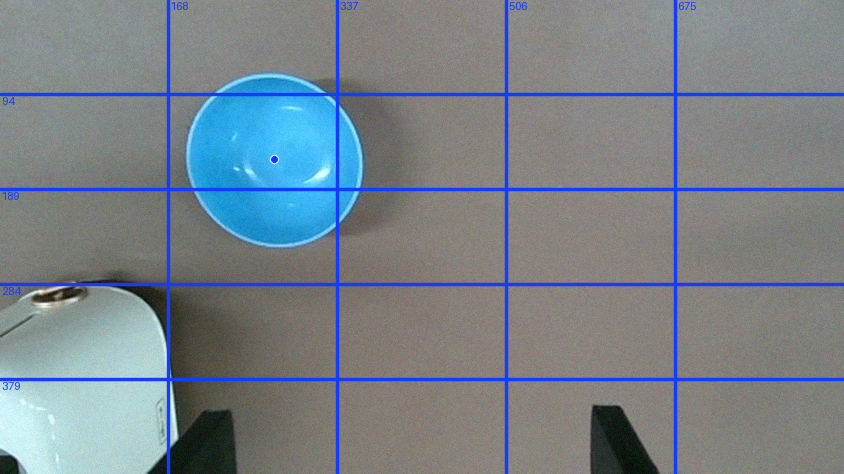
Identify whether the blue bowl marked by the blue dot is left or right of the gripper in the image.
left

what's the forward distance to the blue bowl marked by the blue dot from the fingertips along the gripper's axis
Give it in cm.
~34.5 cm

